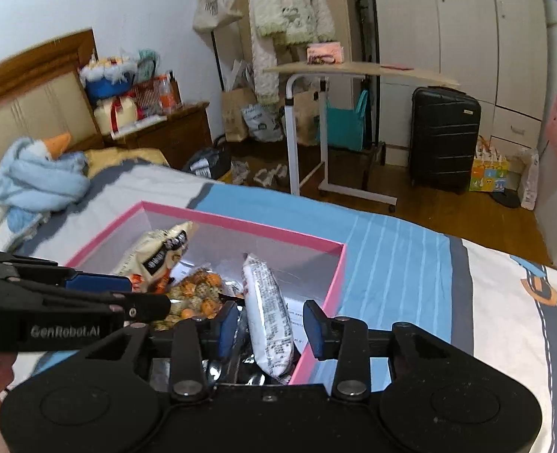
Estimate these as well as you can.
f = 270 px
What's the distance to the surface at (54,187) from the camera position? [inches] 22.8 inches.
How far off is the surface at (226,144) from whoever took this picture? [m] 1.738 metres.
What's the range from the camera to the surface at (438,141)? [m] 1.166 metres.
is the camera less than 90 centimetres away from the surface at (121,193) Yes.
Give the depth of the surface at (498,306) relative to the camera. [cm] 27.7 centimetres.
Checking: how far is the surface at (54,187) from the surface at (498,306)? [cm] 99.2 centimetres.
